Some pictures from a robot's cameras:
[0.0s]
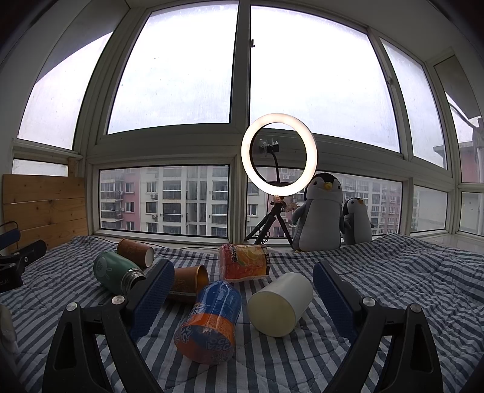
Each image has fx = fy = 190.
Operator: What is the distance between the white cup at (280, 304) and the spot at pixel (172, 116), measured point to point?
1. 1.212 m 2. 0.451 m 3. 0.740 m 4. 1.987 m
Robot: 3
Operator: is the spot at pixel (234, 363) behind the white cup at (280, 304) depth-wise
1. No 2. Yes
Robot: 1
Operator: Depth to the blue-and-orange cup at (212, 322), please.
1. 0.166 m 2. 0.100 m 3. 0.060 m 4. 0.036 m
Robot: 1
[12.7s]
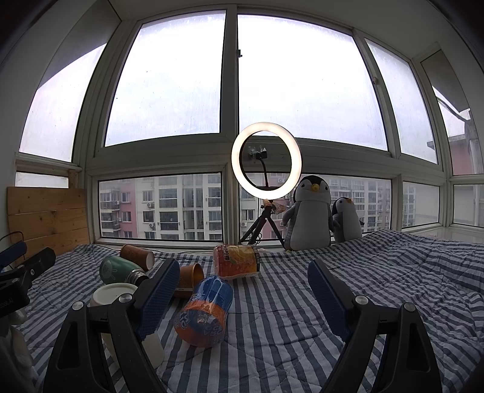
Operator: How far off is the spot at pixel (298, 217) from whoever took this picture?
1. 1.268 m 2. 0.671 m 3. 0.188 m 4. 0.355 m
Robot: 2
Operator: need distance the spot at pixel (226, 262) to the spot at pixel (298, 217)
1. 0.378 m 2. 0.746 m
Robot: 1
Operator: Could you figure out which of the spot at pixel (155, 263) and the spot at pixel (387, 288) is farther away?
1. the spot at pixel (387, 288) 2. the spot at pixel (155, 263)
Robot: 2
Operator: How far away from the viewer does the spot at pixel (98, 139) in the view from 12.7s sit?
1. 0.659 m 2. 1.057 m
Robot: 1
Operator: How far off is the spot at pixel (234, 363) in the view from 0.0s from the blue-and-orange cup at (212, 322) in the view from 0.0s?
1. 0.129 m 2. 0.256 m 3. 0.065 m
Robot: 3
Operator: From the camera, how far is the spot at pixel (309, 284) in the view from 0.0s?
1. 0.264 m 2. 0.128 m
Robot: 1
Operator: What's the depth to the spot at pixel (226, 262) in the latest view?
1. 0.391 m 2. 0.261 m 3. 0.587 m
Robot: 1
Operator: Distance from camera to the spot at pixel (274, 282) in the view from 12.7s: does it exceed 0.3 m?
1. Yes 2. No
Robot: 1
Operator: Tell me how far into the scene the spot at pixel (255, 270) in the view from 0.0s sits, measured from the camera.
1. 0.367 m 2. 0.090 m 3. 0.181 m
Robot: 1
